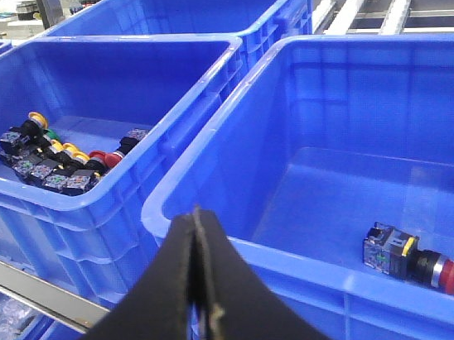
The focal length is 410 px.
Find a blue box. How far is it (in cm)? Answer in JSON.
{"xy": [98, 88], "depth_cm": 70.5}
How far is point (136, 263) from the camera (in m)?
0.387
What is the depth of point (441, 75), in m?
0.425
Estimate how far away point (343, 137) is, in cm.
52.5
